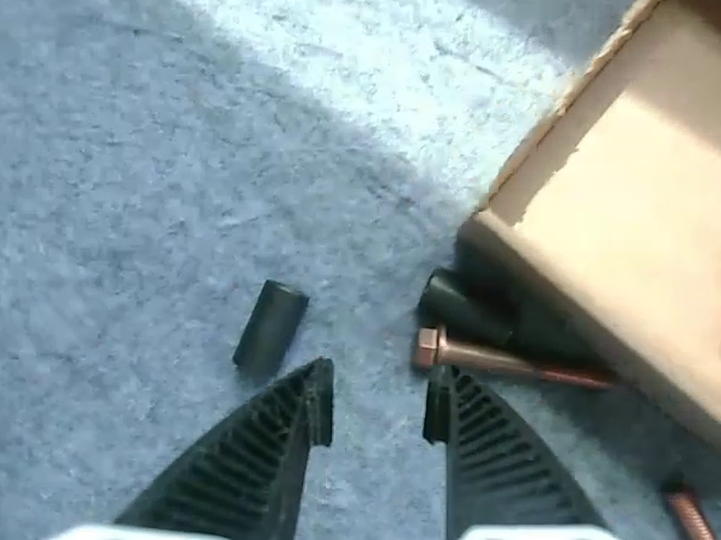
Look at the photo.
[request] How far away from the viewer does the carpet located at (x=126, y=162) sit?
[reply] ~223 mm.
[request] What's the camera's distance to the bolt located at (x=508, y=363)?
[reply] ~200 mm.
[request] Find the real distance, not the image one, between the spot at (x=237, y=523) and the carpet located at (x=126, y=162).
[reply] ~182 mm.
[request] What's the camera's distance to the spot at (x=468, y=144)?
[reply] ~216 mm.
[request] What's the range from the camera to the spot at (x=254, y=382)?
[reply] ~215 mm.
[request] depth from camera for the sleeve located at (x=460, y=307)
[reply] ~197 mm.
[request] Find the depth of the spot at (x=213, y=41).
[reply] ~226 mm.
